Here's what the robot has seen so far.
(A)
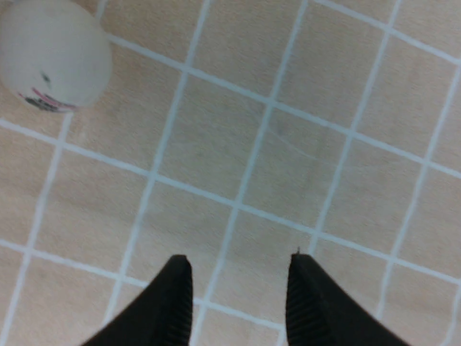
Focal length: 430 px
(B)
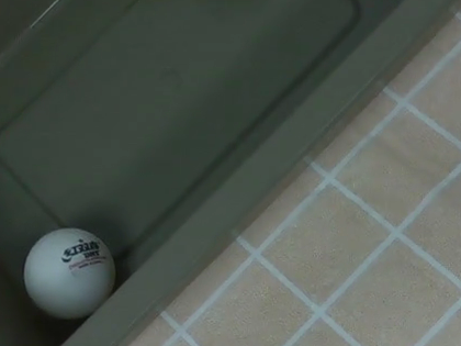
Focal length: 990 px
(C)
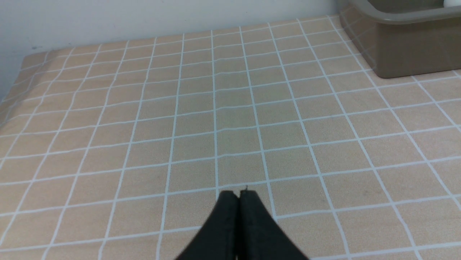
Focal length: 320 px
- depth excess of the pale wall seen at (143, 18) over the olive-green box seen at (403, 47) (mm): 192
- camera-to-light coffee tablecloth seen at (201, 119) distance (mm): 372
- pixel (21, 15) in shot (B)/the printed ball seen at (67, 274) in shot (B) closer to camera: printed ball seen at (67, 274) in shot (B)
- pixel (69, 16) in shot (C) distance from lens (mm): 533
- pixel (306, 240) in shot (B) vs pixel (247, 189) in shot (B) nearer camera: pixel (247, 189) in shot (B)
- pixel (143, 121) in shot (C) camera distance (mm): 385
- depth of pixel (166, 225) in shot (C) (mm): 272
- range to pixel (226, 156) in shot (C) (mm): 315
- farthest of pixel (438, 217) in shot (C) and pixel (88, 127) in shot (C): pixel (88, 127) in shot (C)
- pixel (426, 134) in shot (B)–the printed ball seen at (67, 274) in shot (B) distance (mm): 170
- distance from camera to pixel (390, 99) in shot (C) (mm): 352
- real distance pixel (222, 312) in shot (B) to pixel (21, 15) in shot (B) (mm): 192
